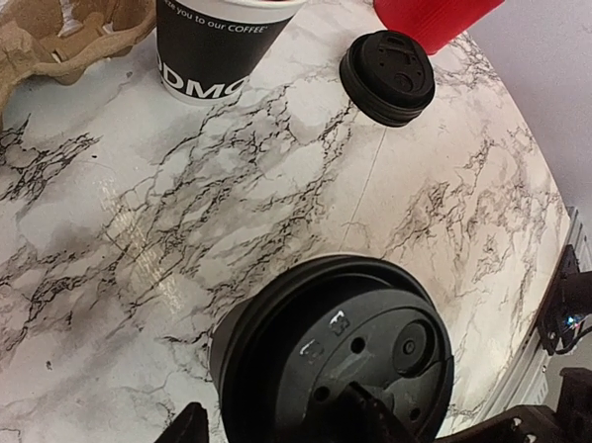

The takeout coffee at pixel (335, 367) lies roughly 1 inch from the fingertips.
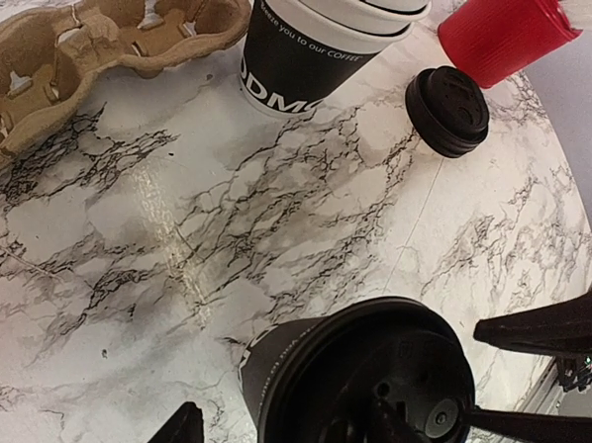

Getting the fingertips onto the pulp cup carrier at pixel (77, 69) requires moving 5 inches left, 5 inches up and 5 inches forward.
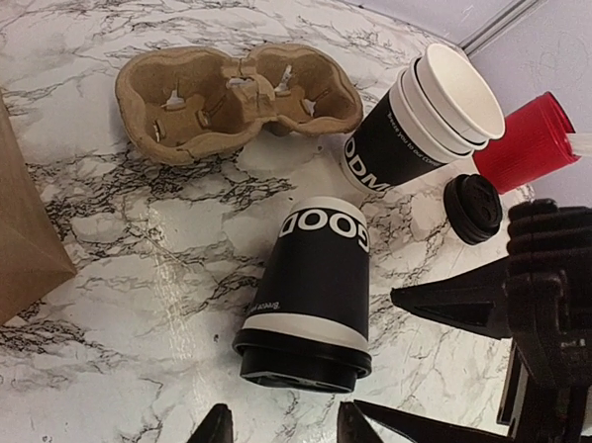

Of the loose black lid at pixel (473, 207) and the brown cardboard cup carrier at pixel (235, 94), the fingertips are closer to the brown cardboard cup carrier.
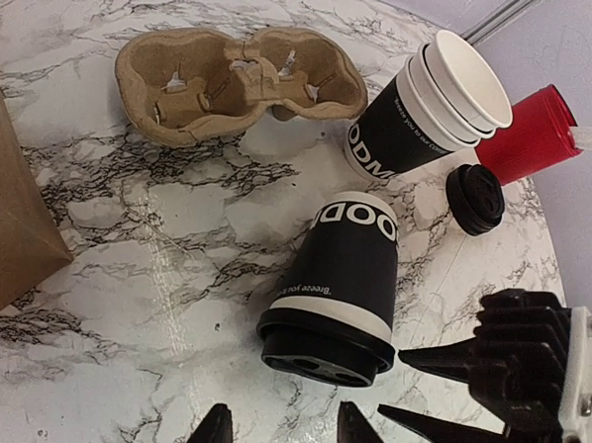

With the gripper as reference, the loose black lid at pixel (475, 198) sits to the right.
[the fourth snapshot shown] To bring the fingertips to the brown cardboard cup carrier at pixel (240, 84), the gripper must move 1 inch left, 4 inches up and 8 inches forward.
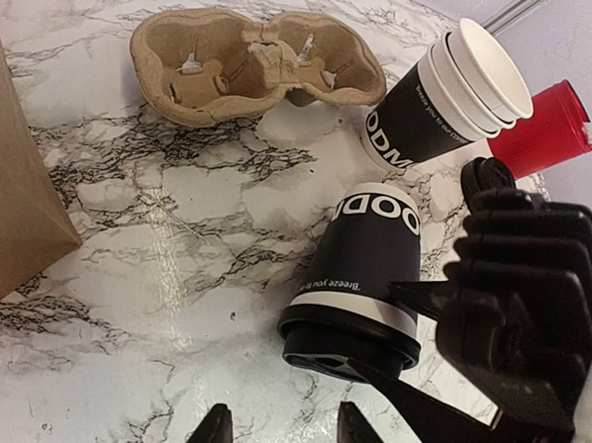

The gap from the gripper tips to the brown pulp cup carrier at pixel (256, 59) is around 9 inches.
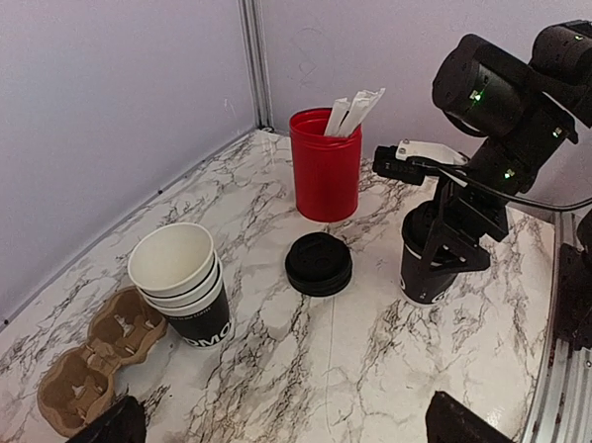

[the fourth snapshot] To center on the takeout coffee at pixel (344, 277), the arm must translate right.
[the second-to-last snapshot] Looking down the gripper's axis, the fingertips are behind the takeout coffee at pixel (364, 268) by 4 inches.
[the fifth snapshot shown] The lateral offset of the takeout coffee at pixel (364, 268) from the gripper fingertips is 2 inches right.
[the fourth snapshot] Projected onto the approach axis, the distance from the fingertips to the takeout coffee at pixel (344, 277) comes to 4 inches.
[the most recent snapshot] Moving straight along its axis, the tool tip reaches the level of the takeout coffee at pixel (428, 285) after 9 inches.
